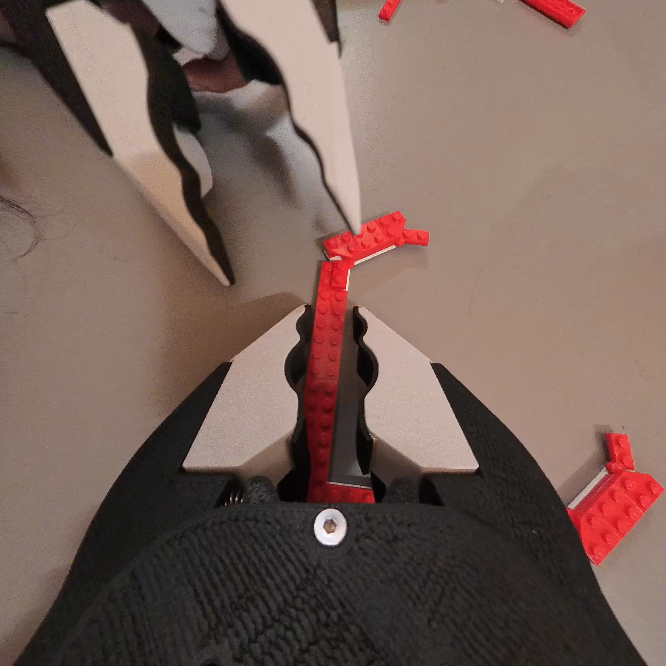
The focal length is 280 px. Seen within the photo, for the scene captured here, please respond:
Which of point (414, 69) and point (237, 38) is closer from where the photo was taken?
point (237, 38)

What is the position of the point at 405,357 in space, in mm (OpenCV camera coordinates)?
(25, 9, 98)

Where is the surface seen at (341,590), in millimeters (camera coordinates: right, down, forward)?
(1, 40, 43)

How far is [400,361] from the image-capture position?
0.095 metres

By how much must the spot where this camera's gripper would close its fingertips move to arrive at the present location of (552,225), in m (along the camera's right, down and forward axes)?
(0.133, -0.051, 0.015)

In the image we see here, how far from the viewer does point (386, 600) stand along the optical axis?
4.2cm

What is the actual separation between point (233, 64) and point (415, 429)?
0.602 feet

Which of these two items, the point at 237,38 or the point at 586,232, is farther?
the point at 586,232

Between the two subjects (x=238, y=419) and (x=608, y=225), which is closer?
(x=238, y=419)

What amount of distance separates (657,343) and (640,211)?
8.3 centimetres

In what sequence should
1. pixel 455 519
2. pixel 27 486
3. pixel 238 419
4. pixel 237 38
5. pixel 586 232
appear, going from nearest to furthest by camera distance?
pixel 455 519, pixel 238 419, pixel 237 38, pixel 27 486, pixel 586 232

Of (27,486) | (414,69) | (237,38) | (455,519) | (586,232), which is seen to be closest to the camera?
(455,519)

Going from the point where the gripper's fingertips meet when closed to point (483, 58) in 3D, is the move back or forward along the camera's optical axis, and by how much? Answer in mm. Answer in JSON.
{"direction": "forward", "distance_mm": 45}

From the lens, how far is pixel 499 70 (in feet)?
0.643

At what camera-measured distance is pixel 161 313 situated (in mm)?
155

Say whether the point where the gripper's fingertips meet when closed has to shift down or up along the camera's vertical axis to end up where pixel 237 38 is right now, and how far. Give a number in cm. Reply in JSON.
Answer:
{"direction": "up", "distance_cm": 9.1}

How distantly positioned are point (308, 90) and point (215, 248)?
0.235 feet

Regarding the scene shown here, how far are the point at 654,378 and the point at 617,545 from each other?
0.085 m

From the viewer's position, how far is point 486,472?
6.3 centimetres

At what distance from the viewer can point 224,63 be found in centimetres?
13.7

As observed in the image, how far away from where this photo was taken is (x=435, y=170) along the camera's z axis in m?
0.177

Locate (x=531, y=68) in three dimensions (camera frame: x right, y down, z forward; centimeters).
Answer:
(14.0, -18.6, 19.7)

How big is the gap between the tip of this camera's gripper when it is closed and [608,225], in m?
0.175

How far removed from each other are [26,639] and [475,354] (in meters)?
0.244

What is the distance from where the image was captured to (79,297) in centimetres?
15.7

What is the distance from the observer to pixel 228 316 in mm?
155

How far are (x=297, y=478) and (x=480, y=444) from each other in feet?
0.317
